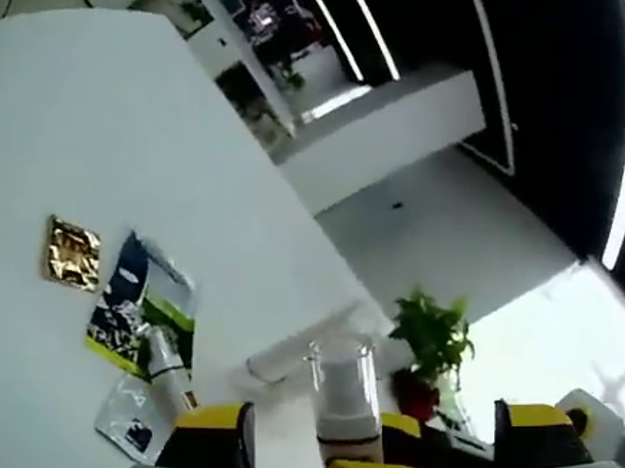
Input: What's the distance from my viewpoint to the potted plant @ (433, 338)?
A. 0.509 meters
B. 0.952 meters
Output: B
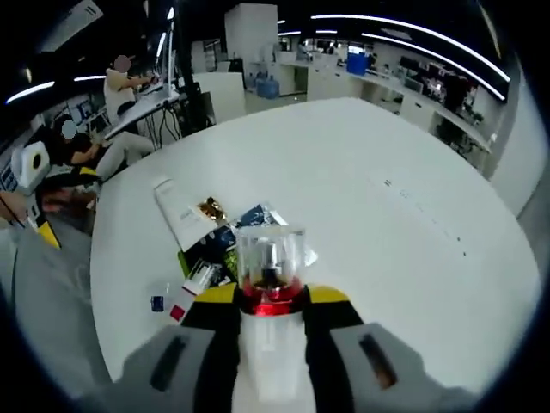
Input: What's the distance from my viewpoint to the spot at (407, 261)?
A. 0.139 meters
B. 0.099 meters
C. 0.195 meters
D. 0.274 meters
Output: C
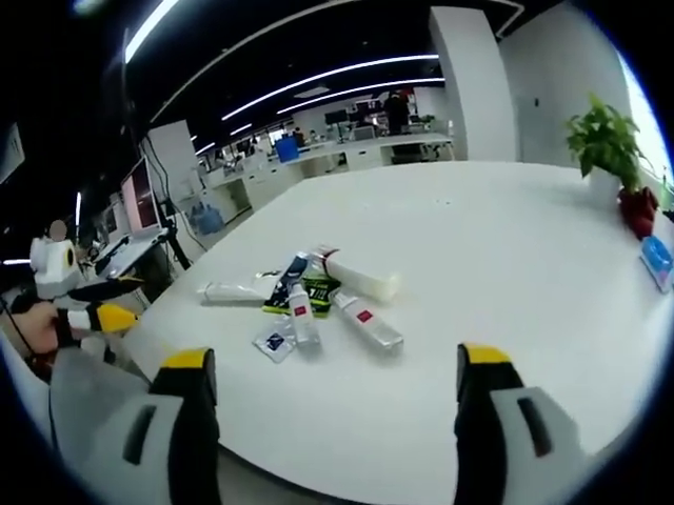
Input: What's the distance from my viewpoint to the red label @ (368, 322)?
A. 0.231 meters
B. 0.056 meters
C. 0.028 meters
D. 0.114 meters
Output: A
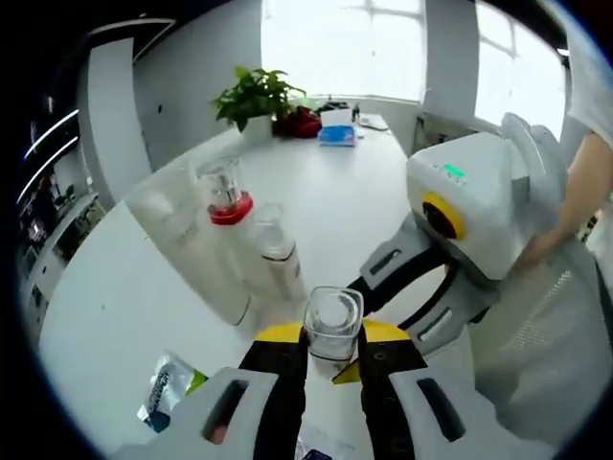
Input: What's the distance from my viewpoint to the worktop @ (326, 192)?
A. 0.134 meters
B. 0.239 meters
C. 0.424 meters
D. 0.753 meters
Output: C
